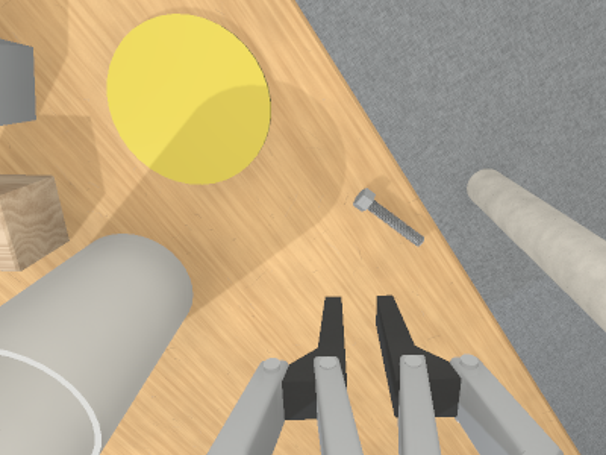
I want to know how far the bolt seen at (387, 216) is from the camera. Roughly is fine.
24 centimetres

Could you check which is nearer to the camera, the mug seen at (71, 338) or the coaster seen at (188, 99)?
The mug

Seen from the camera, which is farther off, the surface at (262, 32) or the surface at (524, 355)?
The surface at (524, 355)

How far does the surface at (188, 93) sit from the mug seen at (71, 338)? Roughly is fine.
14 centimetres

Please report the distance between the lens and the surface at (188, 93). Roughly is fine.
23 centimetres

Does the camera see the surface at (123, 15) at a greater distance than the surface at (520, 125)?
No

Work out how far the bolt seen at (387, 216) is from the coaster seen at (188, 99). Roughly is fine.
14 centimetres

What depth would a depth sensor at the camera report for the surface at (143, 332)? Roughly is fine.
22 centimetres

